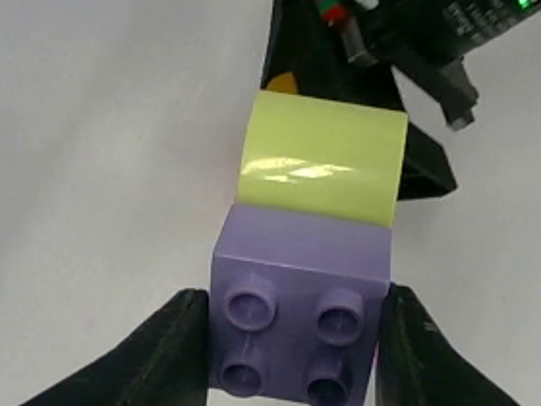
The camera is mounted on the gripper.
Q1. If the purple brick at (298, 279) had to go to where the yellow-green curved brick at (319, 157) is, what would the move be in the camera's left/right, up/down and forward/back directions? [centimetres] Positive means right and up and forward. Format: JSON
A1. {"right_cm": 0.4, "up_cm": 2.2, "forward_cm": 1.7}

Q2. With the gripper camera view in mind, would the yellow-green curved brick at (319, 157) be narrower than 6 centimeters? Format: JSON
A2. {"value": true}

